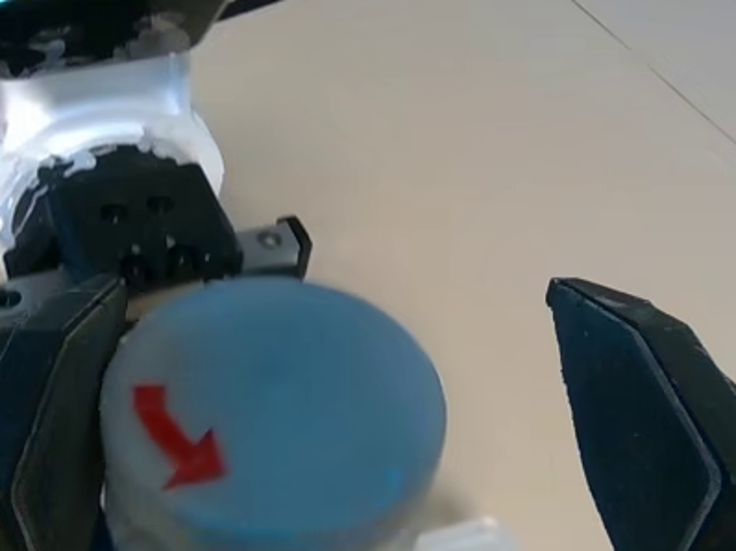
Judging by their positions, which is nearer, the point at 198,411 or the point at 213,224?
the point at 198,411

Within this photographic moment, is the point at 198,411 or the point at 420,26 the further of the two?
the point at 420,26

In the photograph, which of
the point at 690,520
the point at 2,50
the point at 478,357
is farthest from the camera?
the point at 478,357

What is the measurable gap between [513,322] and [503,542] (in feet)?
0.441

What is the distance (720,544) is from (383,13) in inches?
24.70

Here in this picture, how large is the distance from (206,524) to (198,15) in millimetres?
105

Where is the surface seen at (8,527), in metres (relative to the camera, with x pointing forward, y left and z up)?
(0.077, 0.040, -0.028)

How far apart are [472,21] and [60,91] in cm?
56.6

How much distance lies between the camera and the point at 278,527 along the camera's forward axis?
90mm

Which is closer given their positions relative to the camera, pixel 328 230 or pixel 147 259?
pixel 147 259

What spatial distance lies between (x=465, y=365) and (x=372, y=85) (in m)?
0.264

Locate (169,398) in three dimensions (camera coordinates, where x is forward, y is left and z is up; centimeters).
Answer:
(10.1, 2.8, -1.7)

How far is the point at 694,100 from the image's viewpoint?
0.617m

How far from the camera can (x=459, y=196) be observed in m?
0.478

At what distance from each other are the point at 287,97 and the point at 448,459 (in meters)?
0.302

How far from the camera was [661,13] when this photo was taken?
73.6 cm

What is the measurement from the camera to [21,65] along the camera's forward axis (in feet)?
0.466

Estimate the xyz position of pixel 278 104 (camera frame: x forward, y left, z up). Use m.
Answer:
(0.523, 0.066, 0.124)

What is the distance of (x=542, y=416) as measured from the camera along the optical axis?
37.0 centimetres

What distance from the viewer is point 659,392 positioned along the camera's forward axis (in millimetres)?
95

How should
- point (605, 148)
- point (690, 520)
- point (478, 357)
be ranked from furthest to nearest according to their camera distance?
1. point (605, 148)
2. point (478, 357)
3. point (690, 520)

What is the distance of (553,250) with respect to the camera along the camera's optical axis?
1.495 feet

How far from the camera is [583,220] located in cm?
48.1
